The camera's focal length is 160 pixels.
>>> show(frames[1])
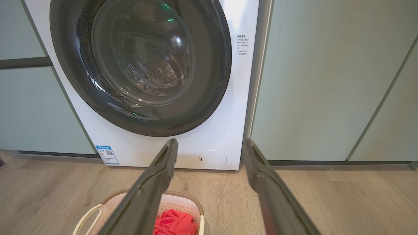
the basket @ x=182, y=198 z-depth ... 0.455 m
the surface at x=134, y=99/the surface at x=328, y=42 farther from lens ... The surface at x=134, y=99
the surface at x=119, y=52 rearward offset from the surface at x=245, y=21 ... 0.072 m
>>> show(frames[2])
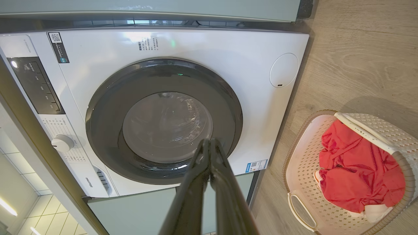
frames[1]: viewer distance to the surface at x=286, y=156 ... 0.649 m
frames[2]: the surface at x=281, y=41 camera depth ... 0.489 m
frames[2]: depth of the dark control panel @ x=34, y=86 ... 0.408 m
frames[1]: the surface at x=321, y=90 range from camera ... 0.500 m
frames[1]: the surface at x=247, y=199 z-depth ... 0.599 m
